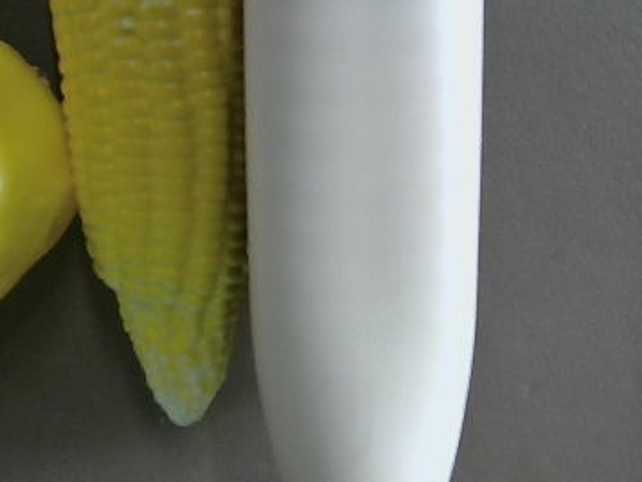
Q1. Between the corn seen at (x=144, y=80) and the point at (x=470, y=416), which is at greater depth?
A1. The point at (x=470, y=416)

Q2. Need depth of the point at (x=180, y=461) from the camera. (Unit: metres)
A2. Approx. 0.219 m

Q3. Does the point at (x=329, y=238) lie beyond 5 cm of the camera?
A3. Yes

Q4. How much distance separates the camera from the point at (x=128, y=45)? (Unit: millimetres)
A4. Approx. 143 mm

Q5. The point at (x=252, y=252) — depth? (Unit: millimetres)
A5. Approx. 117 mm

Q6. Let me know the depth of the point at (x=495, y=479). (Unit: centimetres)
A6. Approx. 21.7 cm

